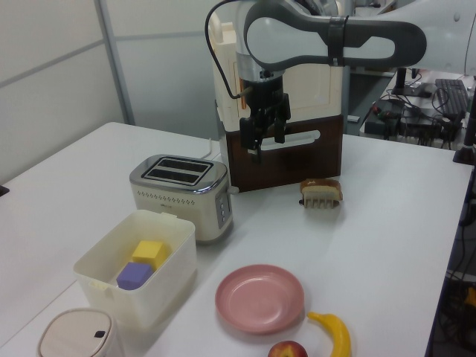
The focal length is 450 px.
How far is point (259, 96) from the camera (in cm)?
82.9
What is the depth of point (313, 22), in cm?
62.3
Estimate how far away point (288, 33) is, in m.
0.64
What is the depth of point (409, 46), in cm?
58.6
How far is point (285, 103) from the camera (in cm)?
91.9
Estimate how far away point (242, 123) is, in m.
0.84
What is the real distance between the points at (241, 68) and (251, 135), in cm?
12.4
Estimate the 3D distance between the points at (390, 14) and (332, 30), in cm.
7.6
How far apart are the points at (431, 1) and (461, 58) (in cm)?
8.5
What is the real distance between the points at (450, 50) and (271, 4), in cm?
24.8
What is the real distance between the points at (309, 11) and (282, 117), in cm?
27.0
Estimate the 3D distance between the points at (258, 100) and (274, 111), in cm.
6.0
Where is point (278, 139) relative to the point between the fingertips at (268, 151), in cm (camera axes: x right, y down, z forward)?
2.2, -2.7, 2.6
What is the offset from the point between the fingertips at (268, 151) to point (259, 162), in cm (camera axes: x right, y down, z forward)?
-2.2, 2.4, -3.8
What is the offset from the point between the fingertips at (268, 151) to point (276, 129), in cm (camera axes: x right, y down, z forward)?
1.7, -4.8, 1.5
